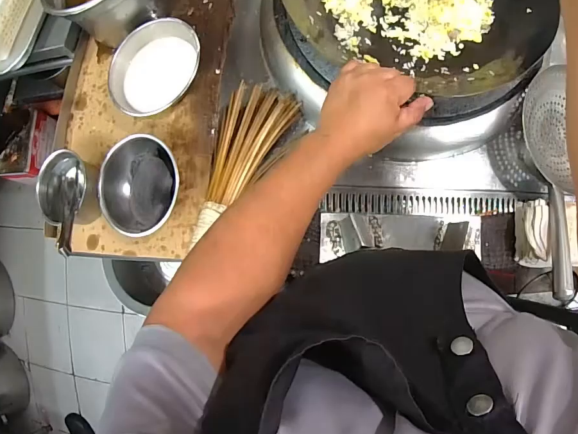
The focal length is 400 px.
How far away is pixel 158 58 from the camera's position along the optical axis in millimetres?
596

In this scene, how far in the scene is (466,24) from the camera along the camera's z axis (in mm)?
524

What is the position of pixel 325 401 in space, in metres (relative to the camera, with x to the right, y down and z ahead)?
(0.017, 0.110, 0.219)

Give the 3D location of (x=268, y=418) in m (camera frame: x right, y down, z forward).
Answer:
(-0.017, 0.108, 0.196)

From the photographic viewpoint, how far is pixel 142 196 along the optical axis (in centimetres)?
58.4

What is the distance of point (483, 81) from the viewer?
51.0 cm

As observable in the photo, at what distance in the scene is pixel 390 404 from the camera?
21.2 cm

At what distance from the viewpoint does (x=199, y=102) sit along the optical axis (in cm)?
64.1

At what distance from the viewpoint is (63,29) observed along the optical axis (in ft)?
1.98

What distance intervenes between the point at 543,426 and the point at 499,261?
465 millimetres

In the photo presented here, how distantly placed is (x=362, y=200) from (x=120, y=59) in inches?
19.47

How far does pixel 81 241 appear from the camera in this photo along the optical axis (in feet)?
2.07

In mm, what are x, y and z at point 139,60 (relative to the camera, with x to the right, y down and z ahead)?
(-270, -254, 607)

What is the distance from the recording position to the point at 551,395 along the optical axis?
6.61 inches
